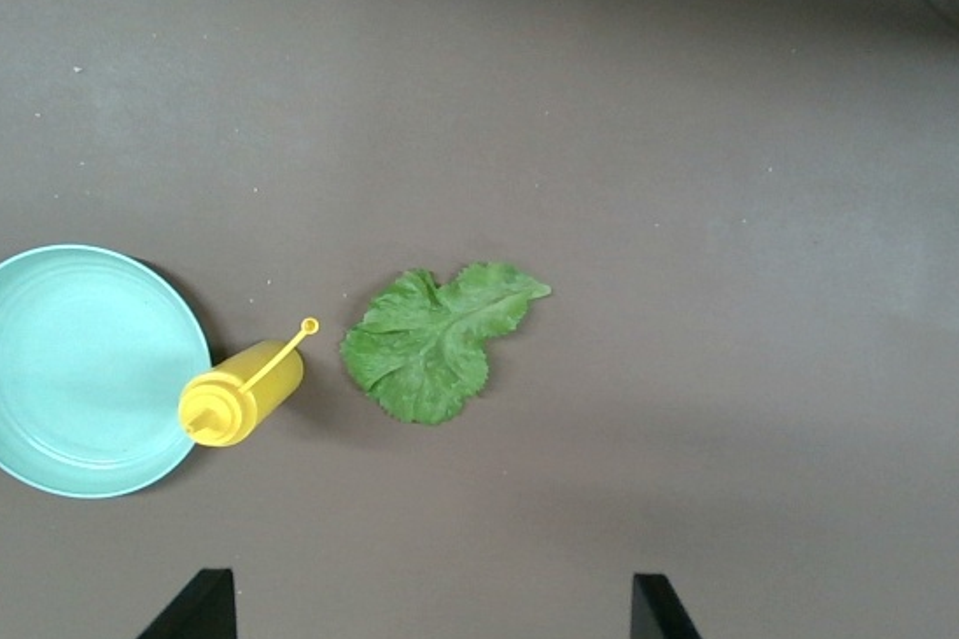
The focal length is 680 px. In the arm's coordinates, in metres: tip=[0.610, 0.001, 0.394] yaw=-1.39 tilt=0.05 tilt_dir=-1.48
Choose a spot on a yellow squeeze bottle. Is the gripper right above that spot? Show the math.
Yellow squeeze bottle: pixel (224, 401)
Where the gripper would land: (442, 360)
Offset right in the picture ≈ -0.127 m
Offset up in the picture ≈ -0.001 m
Picture right, in the arm's axes = (cos(yaw), sin(yaw)) = (cos(-1.39), sin(-1.39)) = (0.180, -0.984)
Picture up, in the arm's axes = (-sin(yaw), cos(yaw)) = (0.984, 0.180)
Move = offset right × picture right + offset up × picture up = -0.127 × (0.180, -0.984) + (-0.001) × (0.984, 0.180) = (-0.024, 0.125) m
Goal = tip + move = (0.610, 0.001) + (-0.024, 0.125) = (0.586, 0.126) m
Distance to move = √((-0.024)² + 0.125²) = 0.127 m
Lined up (within 0.02 m)? 0.127 ≥ 0.02, so no
